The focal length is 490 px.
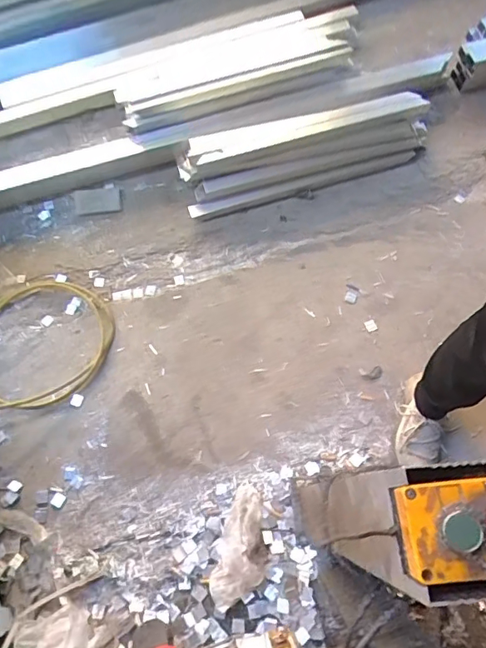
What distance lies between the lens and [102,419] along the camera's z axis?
1.191 metres

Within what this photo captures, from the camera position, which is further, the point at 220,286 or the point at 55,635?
the point at 220,286

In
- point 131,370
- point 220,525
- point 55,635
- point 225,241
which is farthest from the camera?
point 225,241

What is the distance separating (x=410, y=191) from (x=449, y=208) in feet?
0.494

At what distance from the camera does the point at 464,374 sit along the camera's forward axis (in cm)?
89.3

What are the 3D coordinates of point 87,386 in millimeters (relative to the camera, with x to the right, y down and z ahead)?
(-388, 157, 1217)

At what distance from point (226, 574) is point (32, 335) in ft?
2.484

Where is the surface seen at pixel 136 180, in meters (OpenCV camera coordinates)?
(-0.312, -0.419, 1.422)

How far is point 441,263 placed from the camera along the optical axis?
1320mm

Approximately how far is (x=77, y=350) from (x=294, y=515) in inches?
26.60

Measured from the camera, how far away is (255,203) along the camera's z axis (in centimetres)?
141.0

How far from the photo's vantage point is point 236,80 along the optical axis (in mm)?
1419

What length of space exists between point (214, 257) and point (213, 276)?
0.058 metres

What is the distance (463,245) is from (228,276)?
0.647 metres

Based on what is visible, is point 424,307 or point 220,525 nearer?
point 220,525

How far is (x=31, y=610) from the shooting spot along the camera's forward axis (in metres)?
1.012

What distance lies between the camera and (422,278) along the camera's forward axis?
1.310m

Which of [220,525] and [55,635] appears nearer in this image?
[55,635]

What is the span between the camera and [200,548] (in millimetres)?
1075

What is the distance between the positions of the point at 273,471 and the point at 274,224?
2.239ft

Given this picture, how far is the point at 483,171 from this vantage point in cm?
142.0

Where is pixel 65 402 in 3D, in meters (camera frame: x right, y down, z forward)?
(-0.442, 0.196, 1.213)

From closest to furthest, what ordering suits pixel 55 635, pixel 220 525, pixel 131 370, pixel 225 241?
pixel 55 635 → pixel 220 525 → pixel 131 370 → pixel 225 241
